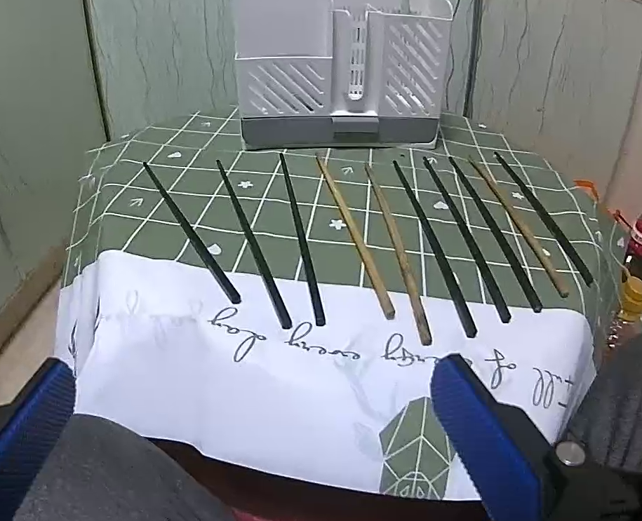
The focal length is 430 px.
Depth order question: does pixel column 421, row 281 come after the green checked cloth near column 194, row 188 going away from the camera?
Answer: no
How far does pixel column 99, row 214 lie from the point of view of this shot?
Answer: 0.377m
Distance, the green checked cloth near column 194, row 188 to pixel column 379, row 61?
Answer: 0.242m
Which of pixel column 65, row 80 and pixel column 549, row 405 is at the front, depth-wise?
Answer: pixel column 549, row 405
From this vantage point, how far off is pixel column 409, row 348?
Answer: 0.276m
